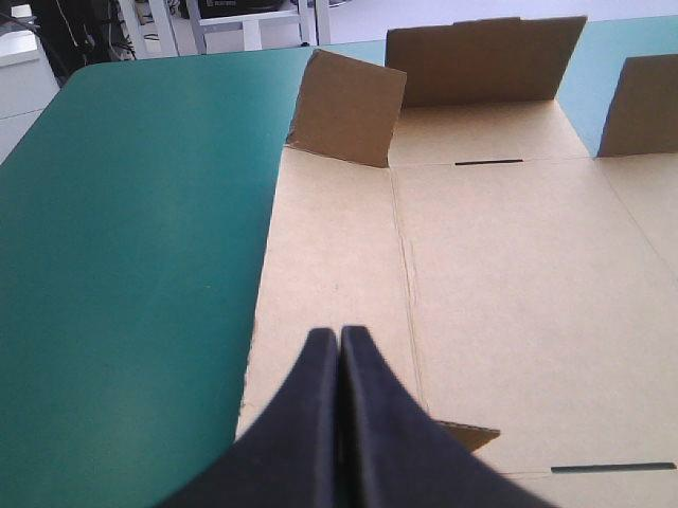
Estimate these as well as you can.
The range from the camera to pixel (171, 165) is 20.0 inches.
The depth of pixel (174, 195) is 18.5 inches.
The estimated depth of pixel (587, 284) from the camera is 14.0 inches.
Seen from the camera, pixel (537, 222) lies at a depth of 16.1 inches.
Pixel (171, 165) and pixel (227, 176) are 2.5 inches apart.
